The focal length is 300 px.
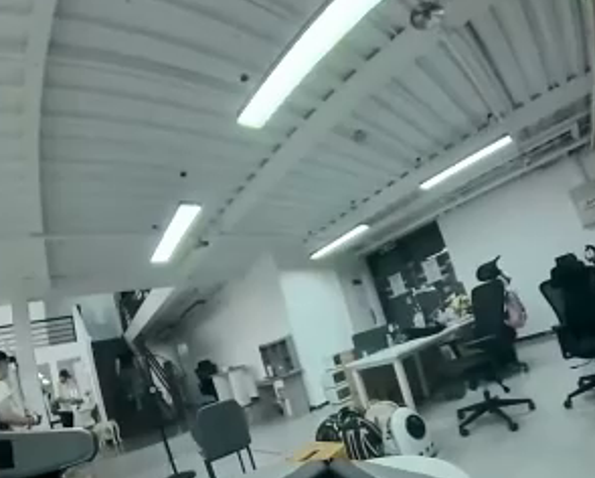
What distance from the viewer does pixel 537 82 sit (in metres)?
2.678

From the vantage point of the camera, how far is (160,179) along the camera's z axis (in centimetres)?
285.9

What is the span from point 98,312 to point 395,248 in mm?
6011

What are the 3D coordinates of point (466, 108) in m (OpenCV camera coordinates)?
(1.756, -1.479, 3.010)

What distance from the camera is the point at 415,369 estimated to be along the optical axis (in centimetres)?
317.0

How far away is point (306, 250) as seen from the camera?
540.3 cm

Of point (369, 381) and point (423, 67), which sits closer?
point (423, 67)

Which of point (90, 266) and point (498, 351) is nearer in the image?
point (498, 351)

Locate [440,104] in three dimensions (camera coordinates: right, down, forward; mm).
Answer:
(1386, -1410, 2887)

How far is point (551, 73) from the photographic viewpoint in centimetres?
256.1

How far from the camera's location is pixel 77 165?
2.295 meters

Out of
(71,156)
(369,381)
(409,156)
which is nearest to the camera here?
(71,156)

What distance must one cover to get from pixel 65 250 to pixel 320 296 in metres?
3.763

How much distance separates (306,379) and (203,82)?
397.5 centimetres

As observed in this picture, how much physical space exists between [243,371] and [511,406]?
4.369m

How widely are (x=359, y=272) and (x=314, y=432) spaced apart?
318.1 centimetres

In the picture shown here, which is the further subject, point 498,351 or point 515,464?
point 498,351

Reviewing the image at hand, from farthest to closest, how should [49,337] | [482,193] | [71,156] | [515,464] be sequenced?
[49,337] > [482,193] > [71,156] > [515,464]

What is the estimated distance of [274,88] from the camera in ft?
5.962

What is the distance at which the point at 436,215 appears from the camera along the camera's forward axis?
5025mm

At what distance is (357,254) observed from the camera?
580.6cm

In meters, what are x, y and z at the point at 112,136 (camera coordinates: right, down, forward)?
(-1.394, -0.818, 2.204)

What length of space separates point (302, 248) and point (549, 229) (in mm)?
4071
